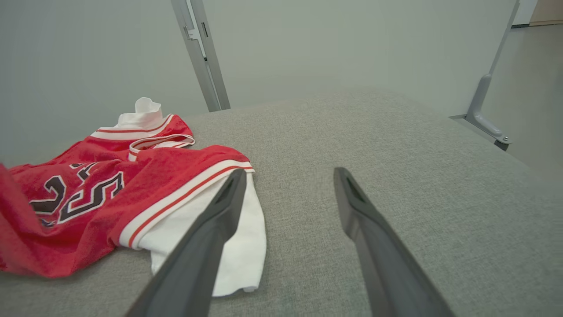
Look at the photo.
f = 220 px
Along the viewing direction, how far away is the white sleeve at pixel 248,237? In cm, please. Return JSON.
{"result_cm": 18.0}
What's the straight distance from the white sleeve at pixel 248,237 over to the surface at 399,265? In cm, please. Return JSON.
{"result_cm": 13.9}
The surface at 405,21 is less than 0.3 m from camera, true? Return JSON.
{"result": false}
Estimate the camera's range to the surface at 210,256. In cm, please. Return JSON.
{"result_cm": 7.0}
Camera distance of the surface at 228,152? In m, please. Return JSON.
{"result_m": 0.232}
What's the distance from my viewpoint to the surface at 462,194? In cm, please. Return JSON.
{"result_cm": 21.1}
